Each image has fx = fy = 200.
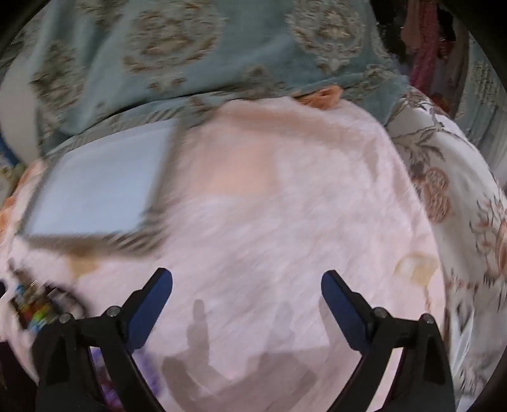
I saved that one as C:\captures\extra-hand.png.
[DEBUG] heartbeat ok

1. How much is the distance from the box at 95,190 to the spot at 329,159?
About 35.4 centimetres.
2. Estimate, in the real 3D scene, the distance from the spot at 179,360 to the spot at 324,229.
About 18.1 centimetres.
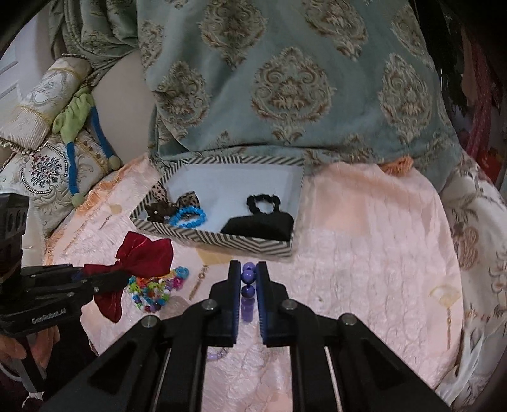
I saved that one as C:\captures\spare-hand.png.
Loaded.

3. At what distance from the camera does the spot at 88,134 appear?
About 68.4 centimetres.
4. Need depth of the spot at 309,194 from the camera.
About 36.0 centimetres.
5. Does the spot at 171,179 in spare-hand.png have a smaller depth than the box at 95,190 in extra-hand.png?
No.
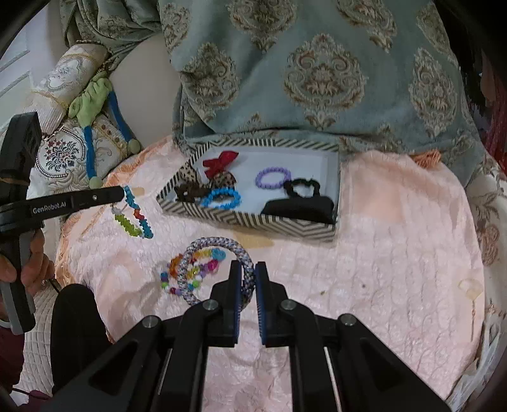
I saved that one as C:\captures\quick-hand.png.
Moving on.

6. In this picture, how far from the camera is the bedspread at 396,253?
About 20.5 centimetres.
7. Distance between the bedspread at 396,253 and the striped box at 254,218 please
About 21.5 centimetres.
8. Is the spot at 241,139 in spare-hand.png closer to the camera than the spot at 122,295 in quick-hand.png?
No.
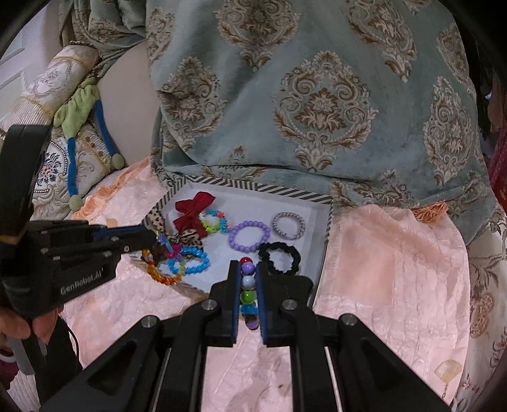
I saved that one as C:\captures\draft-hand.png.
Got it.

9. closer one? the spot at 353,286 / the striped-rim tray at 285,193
The spot at 353,286.
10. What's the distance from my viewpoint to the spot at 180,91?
About 36.2 centimetres.
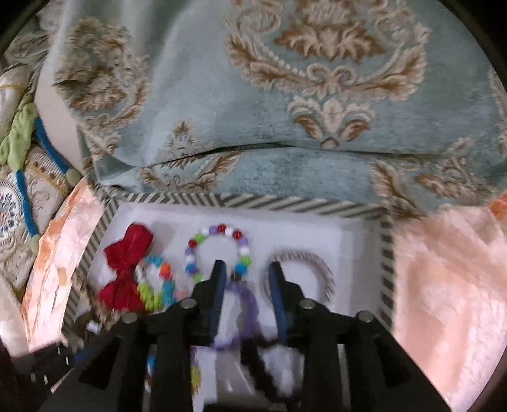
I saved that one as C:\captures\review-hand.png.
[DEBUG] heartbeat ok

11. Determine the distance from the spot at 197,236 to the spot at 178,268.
About 3.8 centimetres.
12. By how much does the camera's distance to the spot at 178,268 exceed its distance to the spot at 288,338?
About 11.7 centimetres.
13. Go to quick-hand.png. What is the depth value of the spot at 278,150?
About 42.1 centimetres.
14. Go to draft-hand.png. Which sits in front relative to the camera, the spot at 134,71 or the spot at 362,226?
The spot at 362,226.
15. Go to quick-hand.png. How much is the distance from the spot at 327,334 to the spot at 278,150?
About 41.2 centimetres.
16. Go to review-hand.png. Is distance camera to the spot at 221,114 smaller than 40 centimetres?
Yes.
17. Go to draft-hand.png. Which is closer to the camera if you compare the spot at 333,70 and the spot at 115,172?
The spot at 333,70.
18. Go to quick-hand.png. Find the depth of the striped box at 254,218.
About 27.6 centimetres.
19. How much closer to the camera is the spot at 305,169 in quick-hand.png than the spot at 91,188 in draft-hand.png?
27.0 centimetres.
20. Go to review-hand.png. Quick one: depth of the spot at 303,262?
About 15.3 centimetres.
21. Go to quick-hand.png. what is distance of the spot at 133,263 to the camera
About 29.1 centimetres.
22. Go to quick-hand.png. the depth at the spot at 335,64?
About 30.9 centimetres.
